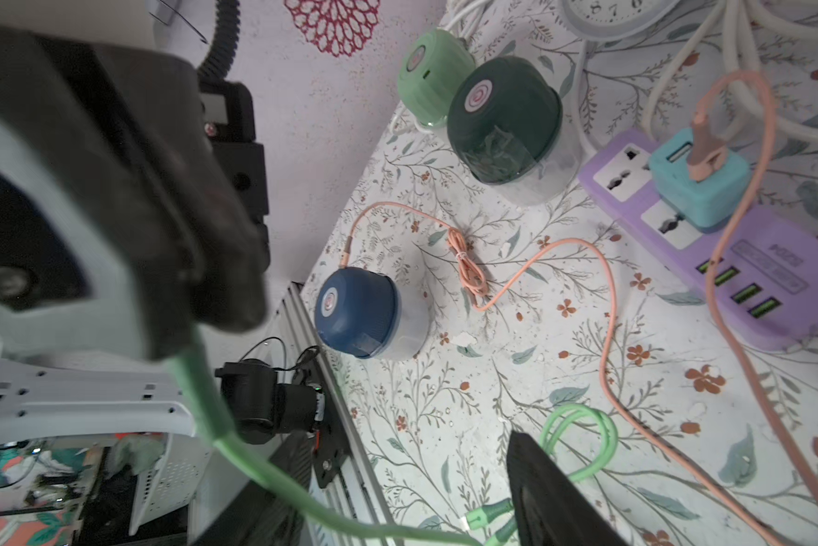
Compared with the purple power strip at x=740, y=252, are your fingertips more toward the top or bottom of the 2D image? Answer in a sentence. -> The fingertips are closer to the bottom edge than the purple power strip at x=740, y=252.
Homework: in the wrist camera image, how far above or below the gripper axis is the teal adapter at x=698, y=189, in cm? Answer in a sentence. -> In the wrist camera image, the vertical offset of the teal adapter at x=698, y=189 from the gripper's pointing line is 5.2 cm up.
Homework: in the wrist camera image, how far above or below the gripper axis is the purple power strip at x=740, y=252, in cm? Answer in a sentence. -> In the wrist camera image, the vertical offset of the purple power strip at x=740, y=252 from the gripper's pointing line is 1.9 cm up.
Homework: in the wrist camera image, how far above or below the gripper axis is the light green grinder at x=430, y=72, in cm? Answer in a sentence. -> In the wrist camera image, the vertical offset of the light green grinder at x=430, y=72 from the gripper's pointing line is 11.8 cm up.
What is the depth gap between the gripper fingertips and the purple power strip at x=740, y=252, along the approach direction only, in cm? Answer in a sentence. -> For the fingertips to be even with the purple power strip at x=740, y=252, the arm must advance 10.1 cm.
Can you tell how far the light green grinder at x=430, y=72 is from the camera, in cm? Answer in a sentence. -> The range from the camera to the light green grinder at x=430, y=72 is 33.0 cm.
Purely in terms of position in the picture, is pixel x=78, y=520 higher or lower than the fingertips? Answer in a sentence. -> In the picture, pixel x=78, y=520 appears lower than the fingertips.
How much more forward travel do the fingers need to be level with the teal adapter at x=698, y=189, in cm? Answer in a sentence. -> The approach-axis offset between the TCP and the teal adapter at x=698, y=189 is 10.1 cm.
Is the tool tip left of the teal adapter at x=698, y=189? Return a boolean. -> true
